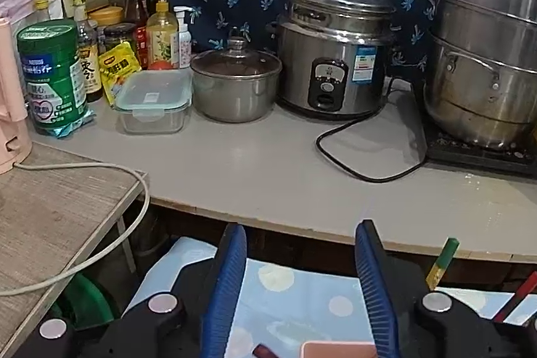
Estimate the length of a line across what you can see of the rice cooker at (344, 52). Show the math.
Actual size ≈ 23.1 cm
Edges: (277, 41), (387, 60)
Apparent size = √((387 − 277)² + (60 − 41)²) = 112 px
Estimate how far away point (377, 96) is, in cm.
81.9
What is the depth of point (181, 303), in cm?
7.8
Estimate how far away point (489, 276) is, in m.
0.54
